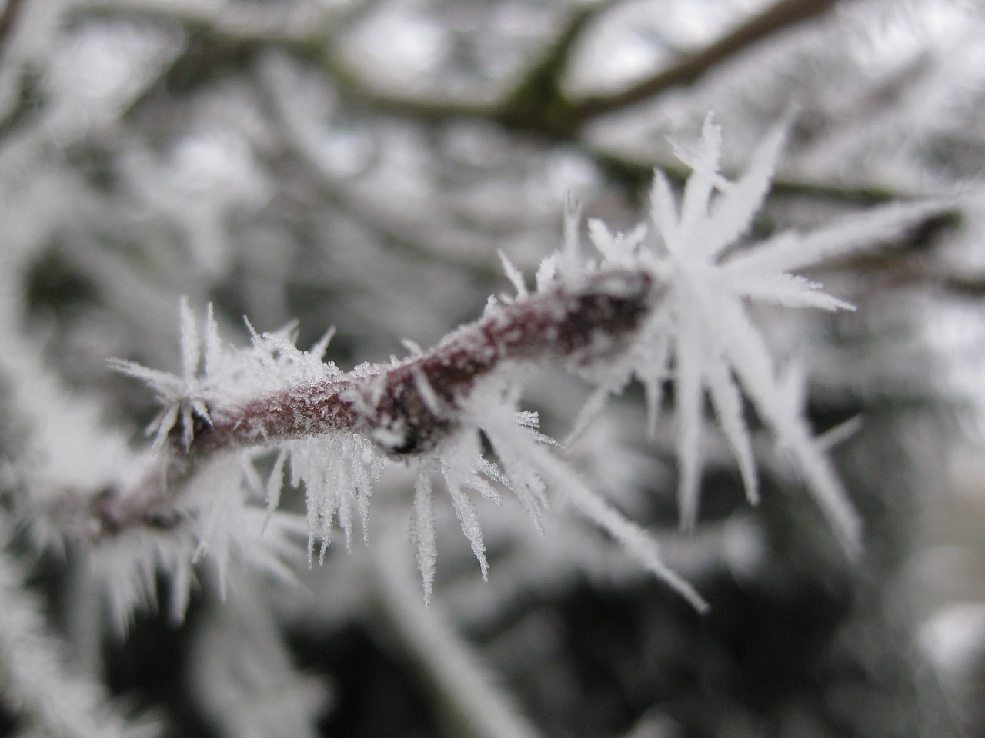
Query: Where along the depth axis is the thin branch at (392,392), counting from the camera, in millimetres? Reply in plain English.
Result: It's about 73 mm away.
